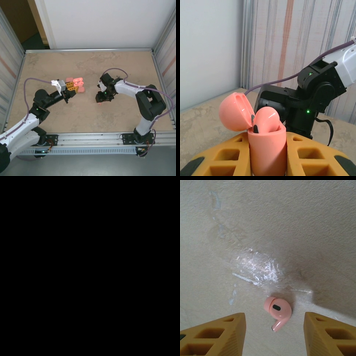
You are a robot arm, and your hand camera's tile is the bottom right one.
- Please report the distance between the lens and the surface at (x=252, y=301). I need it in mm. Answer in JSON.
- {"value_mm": 128}
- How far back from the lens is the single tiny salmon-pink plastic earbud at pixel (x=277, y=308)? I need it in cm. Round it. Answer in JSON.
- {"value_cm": 10}
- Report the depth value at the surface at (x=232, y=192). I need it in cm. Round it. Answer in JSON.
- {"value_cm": 10}
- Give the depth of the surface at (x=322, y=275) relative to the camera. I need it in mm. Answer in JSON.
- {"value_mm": 95}
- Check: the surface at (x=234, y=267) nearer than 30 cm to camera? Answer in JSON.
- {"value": true}
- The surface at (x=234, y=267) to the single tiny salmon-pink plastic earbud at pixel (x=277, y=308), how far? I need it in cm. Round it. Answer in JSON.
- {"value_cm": 5}
